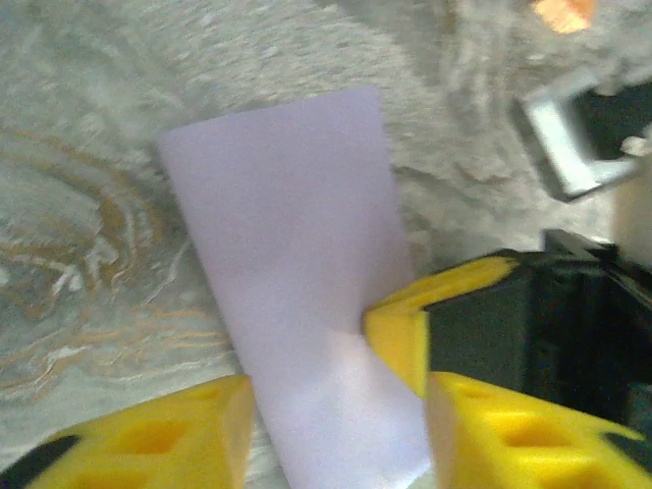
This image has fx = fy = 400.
The pale lavender rectangle at pixel x=295, y=245: still ahead of the fingertips after they advance 4.1 centimeters in the direction they face? Return a boolean.

true

Operator check: the pale lavender rectangle at pixel x=295, y=245 left or right of TCP?

left

What's the distance between the gripper's fingertips and the strip at pixel x=336, y=392, in centimeters? Just the number.

8.8

